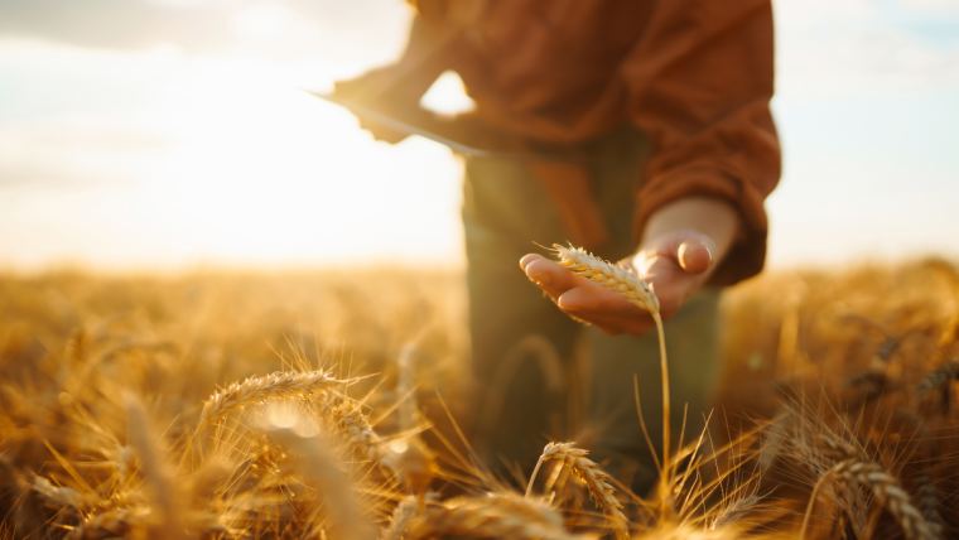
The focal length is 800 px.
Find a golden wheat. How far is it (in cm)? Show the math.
Pixel: (264, 391)
Edges: (203, 406), (343, 381)
Apparent size = sqrt((343 - 203)**2 + (406 - 381)**2) = 142 px
Actual size ~ 10.1 cm
Distance from the camera = focal length * actual size / apparent size = 800 * 10.1 / 142 = 56.9 cm
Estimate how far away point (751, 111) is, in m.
0.771
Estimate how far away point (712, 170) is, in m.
0.723
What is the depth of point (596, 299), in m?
0.585
